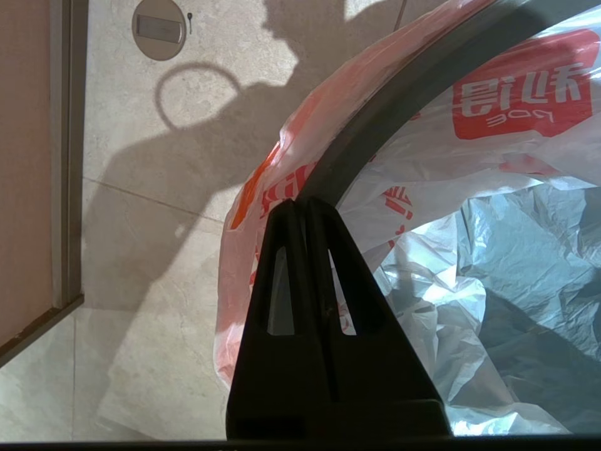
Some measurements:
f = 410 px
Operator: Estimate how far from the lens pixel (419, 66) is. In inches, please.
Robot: 4.3 in
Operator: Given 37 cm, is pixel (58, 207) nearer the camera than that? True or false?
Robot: False
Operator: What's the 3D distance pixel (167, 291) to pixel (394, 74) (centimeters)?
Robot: 47.2 cm
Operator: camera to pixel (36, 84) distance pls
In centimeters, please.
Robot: 38.5 cm
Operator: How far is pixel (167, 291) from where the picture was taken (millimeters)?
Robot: 519 mm
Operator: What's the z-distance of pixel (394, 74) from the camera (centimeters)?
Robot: 11.3 cm
